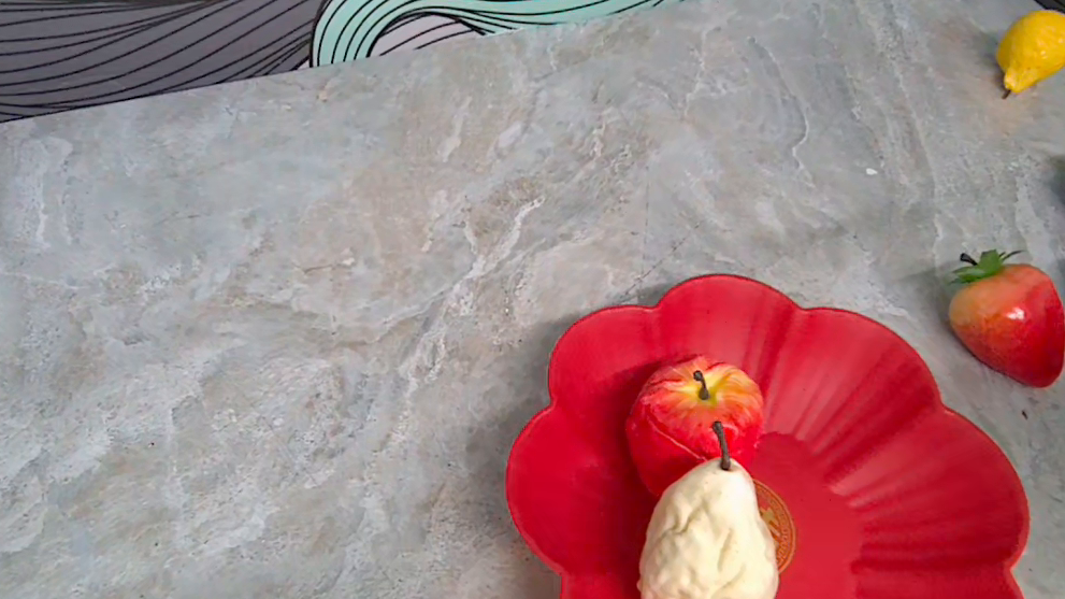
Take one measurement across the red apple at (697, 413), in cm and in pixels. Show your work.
Real size ≈ 7.1 cm
Edge pixels: (628, 447), (757, 386)
Size in the image = sqrt((757 - 628)^2 + (447 - 386)^2) = 143 px
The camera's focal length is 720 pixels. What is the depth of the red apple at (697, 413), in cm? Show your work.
Distance from the camera = focal length * real size / size in the image = 720 * 7.1 / 143 = 35.7 cm
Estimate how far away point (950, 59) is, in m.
0.660
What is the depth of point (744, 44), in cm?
65.7
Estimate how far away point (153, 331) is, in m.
0.453
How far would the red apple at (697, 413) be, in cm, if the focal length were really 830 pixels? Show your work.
Distance from the camera = focal length * real size / size in the image = 830 * 7.1 / 143 = 41.2 cm
